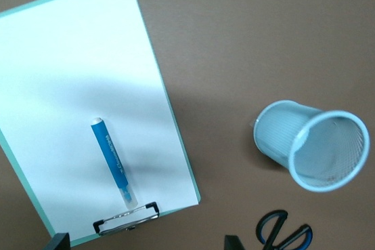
Question: Calculate the gripper-frame translation, excluding approach, that aligns the gripper with the scissors near (270, 241). Roughly is fine.
Answer: 18 cm to the right; 12 cm down

Question: How far forward must the end effector still travel before its fingertips come level with the scissors near (270, 241)? Roughly is fine.
Answer: 24 cm

